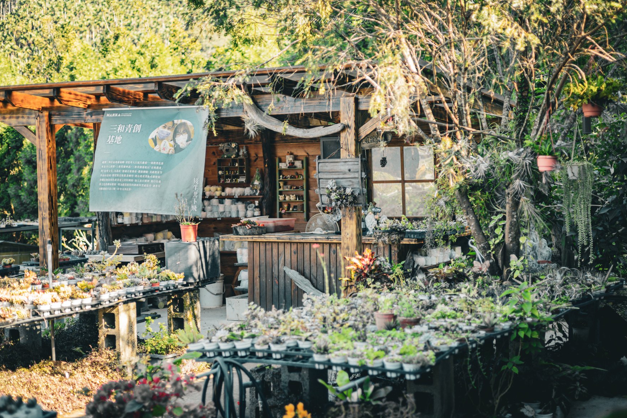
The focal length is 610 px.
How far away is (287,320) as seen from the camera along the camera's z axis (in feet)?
15.2

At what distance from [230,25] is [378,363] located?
4.99 meters

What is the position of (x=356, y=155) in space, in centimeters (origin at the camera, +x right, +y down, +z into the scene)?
(53, -66, 750)

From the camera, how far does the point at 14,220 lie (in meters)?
17.4

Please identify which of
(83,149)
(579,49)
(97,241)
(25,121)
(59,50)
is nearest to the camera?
(579,49)

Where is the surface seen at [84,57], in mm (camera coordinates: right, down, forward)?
(-6941, -4586, 18833)

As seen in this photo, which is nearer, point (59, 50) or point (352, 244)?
point (352, 244)

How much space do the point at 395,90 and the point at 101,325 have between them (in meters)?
4.05

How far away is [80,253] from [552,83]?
8689mm

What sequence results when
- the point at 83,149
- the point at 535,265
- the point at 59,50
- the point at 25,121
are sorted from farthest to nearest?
the point at 59,50, the point at 83,149, the point at 25,121, the point at 535,265

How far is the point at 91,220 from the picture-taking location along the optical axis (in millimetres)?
14214

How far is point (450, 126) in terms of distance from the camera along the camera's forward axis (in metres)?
7.26

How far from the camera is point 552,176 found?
6091 mm

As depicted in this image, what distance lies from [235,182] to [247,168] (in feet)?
1.22

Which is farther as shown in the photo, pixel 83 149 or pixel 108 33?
pixel 108 33

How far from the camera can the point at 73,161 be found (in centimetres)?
1726

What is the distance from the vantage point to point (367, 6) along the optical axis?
6.78 meters

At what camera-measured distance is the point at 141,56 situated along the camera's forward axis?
20.7m

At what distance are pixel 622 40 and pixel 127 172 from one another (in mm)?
6641

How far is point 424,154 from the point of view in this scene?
36.9 feet

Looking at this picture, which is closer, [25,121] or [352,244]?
[352,244]

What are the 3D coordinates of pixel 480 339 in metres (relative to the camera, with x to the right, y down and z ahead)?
(1.20, 0.94, 4.36)

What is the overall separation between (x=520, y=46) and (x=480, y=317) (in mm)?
2185
